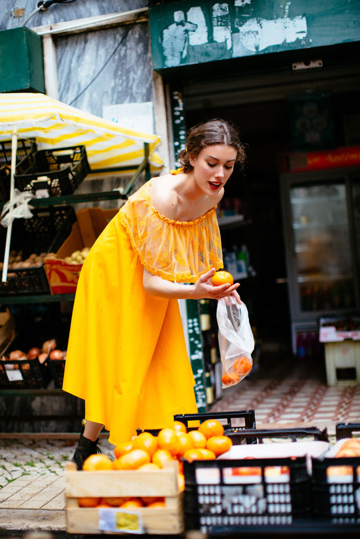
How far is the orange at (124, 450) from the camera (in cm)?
236.5
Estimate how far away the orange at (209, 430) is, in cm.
243.9
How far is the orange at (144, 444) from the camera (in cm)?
230.7
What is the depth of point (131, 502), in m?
1.92
